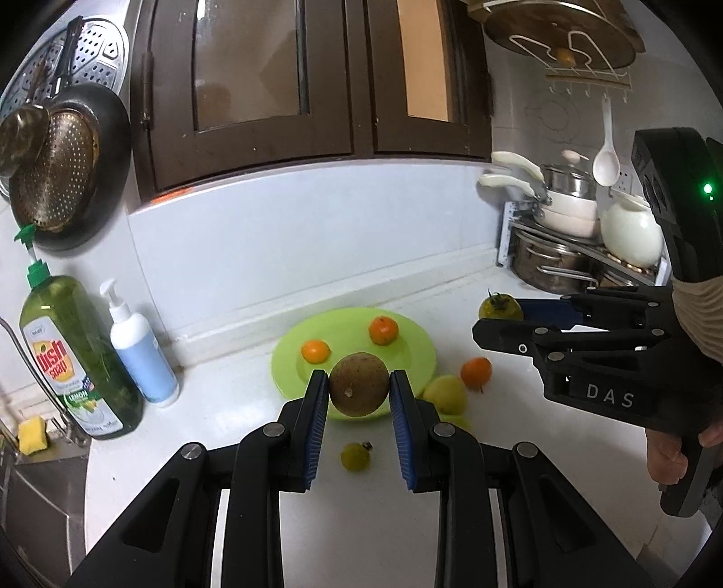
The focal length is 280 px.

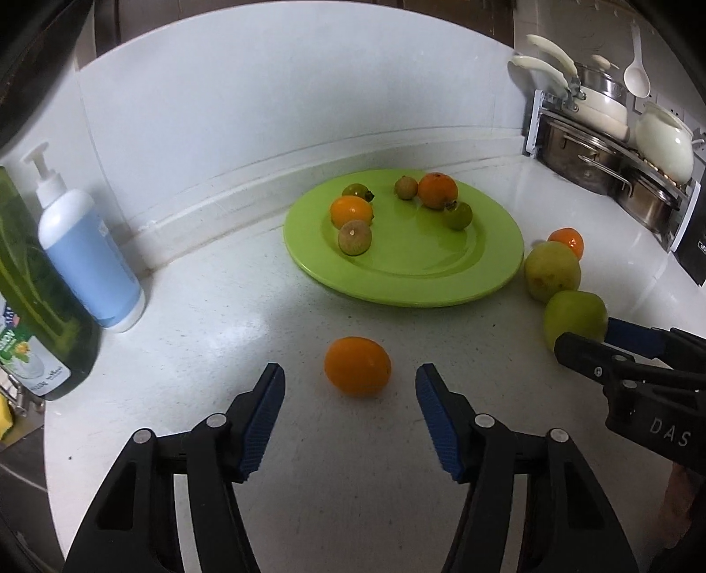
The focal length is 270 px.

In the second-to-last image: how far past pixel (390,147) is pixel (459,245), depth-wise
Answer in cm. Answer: 10.6
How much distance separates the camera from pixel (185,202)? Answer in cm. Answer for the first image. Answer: 29.3
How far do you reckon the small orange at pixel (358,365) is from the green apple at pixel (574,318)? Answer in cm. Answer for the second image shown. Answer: 13.3
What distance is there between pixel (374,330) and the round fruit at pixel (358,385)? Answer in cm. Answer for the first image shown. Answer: 28.2
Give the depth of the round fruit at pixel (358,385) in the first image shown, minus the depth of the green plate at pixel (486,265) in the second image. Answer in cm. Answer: -8.6
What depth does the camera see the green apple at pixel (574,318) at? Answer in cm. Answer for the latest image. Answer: 12.2
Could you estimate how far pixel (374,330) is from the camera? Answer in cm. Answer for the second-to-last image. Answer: 38.7
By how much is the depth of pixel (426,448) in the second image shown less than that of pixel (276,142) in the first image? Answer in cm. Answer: 24.8
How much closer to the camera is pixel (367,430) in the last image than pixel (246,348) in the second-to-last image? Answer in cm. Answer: 28.1
